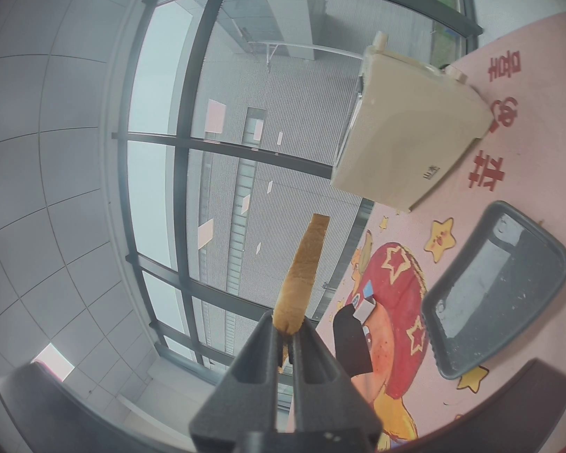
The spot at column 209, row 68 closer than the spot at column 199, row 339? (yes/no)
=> Yes.
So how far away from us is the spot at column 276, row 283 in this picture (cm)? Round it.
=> Approximately 165 centimetres.
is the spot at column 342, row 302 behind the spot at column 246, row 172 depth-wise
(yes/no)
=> No.
